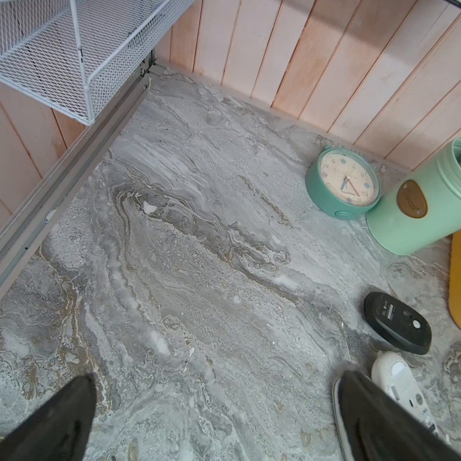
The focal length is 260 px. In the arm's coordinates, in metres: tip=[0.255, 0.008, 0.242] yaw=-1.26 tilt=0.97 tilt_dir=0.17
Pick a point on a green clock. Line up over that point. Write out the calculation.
Green clock: at (342, 183)
Where the gripper would land: (176, 381)
Gap right in the image ≈ 0.258 m
Gap up in the image ≈ 0.276 m
Image right, in the arm's axes = (cos(yaw), sin(yaw)) = (cos(-1.26), sin(-1.26)) = (0.306, -0.952)
Image up, in the arm's axes = (-sin(yaw), cos(yaw)) = (0.952, 0.306)
Move = gap right × image right + gap up × image up = 0.258 × (0.306, -0.952) + 0.276 × (0.952, 0.306) = (0.342, -0.161) m
Target = tip + move = (0.255, 0.008) + (0.342, -0.161) = (0.597, -0.153) m
Distance to move = √(0.342² + (-0.161)²) = 0.378 m
Lined up before moving (within 0.02 m)? 0.378 ≥ 0.02, so no
